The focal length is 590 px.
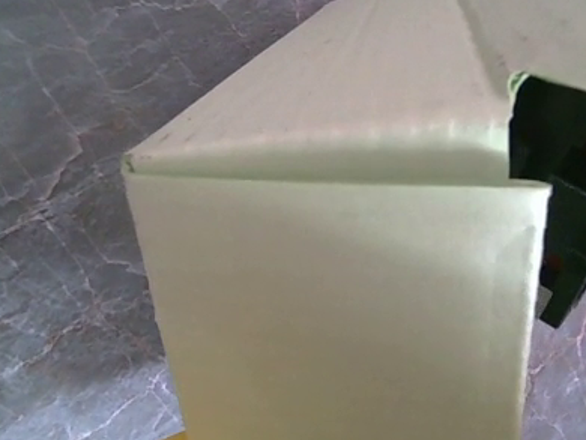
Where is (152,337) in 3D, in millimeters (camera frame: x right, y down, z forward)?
(-39, 33, 170)

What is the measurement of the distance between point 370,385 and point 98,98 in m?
0.129

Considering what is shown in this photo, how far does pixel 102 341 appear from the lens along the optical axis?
0.163 m

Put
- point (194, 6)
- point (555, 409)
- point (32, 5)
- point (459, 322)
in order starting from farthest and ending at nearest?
point (555, 409)
point (194, 6)
point (32, 5)
point (459, 322)

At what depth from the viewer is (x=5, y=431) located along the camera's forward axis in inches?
5.87

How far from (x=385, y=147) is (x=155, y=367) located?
13.6 cm

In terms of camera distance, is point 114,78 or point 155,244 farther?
point 114,78

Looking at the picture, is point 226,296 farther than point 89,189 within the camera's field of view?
No

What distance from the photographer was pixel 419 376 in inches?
2.30

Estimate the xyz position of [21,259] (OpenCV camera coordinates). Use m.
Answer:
(-0.067, 0.010, 0.153)

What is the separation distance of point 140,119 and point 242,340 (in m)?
0.120

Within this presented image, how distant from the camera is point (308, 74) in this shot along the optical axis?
0.078 meters

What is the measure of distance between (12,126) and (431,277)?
130 mm

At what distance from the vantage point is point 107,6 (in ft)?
0.545

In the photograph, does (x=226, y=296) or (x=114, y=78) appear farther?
(x=114, y=78)

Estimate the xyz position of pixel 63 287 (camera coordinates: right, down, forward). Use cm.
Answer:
(-5.9, 1.8, 15.8)

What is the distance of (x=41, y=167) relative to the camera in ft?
0.511

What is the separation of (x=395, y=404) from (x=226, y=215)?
26mm

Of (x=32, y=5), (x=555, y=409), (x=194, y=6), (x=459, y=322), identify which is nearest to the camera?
(x=459, y=322)

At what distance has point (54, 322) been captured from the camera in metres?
0.156

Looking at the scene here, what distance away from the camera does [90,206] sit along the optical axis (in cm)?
16.2

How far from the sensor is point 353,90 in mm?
65

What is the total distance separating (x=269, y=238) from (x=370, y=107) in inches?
0.64
